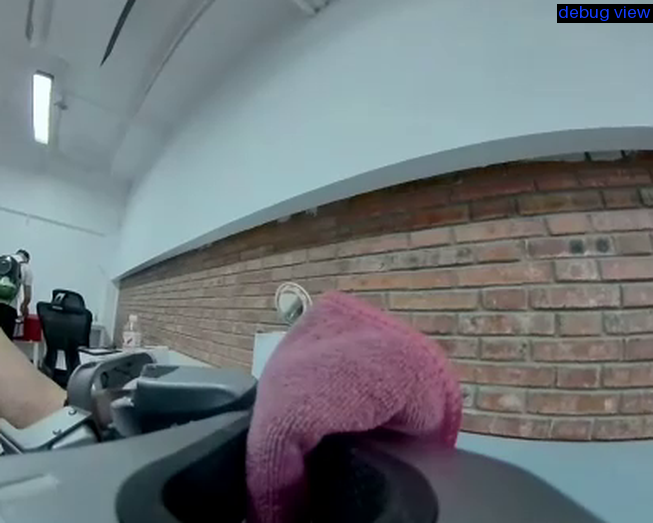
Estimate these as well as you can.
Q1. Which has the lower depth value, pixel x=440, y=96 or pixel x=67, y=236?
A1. pixel x=440, y=96

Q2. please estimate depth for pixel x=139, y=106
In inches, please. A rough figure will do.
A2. roughly 79 inches

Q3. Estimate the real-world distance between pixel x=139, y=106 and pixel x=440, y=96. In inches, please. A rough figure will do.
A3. roughly 121 inches

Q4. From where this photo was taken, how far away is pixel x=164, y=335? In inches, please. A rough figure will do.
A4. roughly 57 inches

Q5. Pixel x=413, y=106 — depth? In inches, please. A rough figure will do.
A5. roughly 26 inches

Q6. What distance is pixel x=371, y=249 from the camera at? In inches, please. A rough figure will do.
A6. roughly 30 inches

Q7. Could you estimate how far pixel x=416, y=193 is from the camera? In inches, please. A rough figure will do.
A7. roughly 28 inches

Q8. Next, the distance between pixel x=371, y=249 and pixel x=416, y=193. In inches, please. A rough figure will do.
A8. roughly 8 inches

